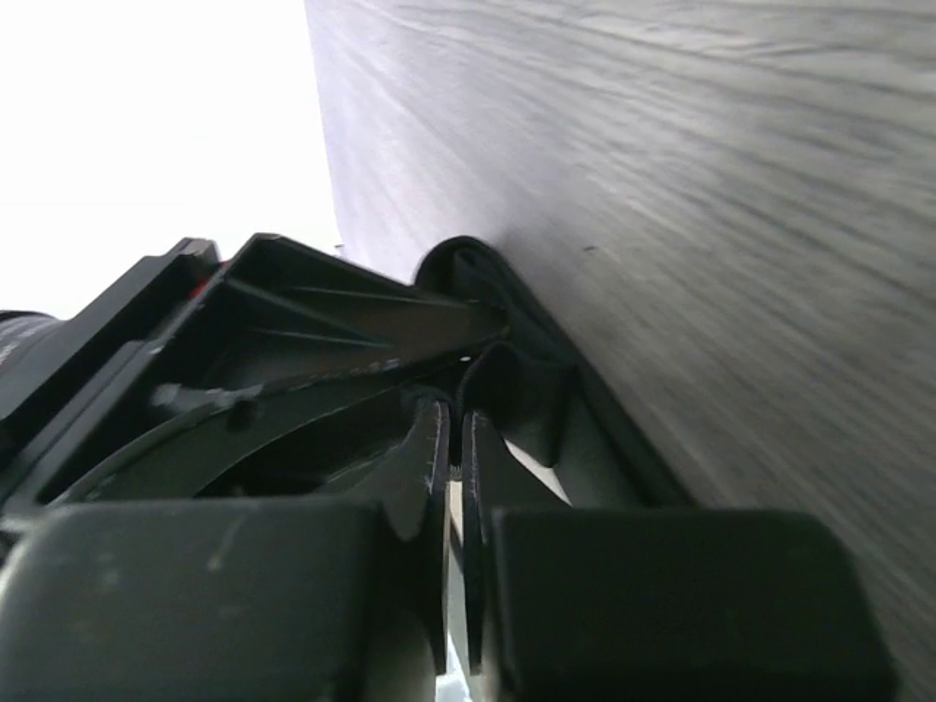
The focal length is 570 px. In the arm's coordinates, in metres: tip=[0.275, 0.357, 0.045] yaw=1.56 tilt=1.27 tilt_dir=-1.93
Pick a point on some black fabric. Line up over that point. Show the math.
Black fabric: at (541, 391)
Spot straight below the gripper: (519, 407)
Offset right in the image ≈ 0.006 m
Offset up in the image ≈ 0.008 m
Image right, in the arm's axes = (cos(yaw), sin(yaw)) = (cos(1.56), sin(1.56)) = (0.011, 1.000)
Image up, in the arm's axes = (-sin(yaw), cos(yaw)) = (-1.000, 0.011)
Move = offset right × image right + offset up × image up = 0.006 × (0.011, 1.000) + 0.008 × (-1.000, 0.011) = (-0.008, 0.006) m
New position = tip + move = (0.275, 0.357) + (-0.008, 0.006) = (0.267, 0.363) m
Length of the move = √((-0.008)² + 0.006²) = 0.010 m
Lined up before the move (within 0.02 m)? 0.010 < 0.02, so yes
